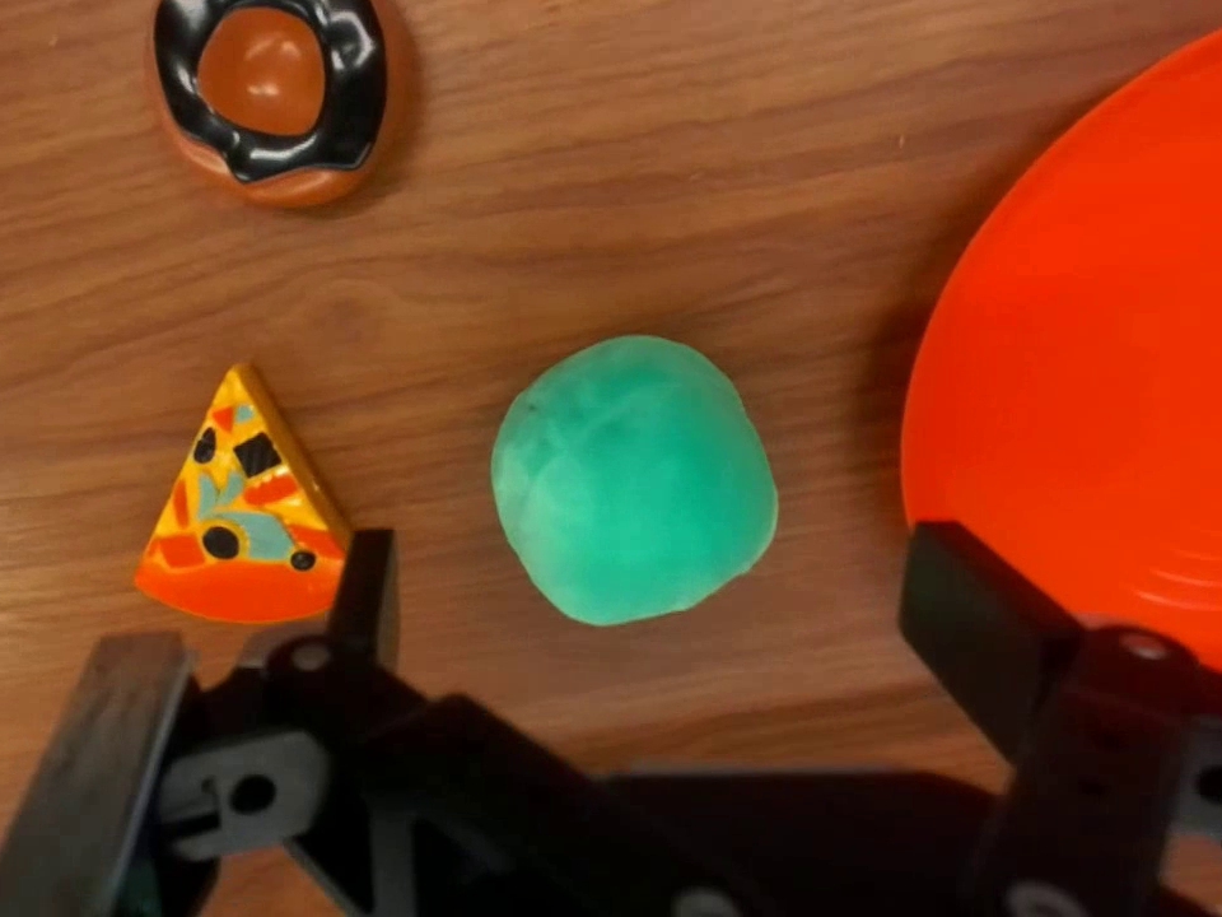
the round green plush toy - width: 58mm
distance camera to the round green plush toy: 190mm
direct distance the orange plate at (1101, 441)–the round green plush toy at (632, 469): 132mm
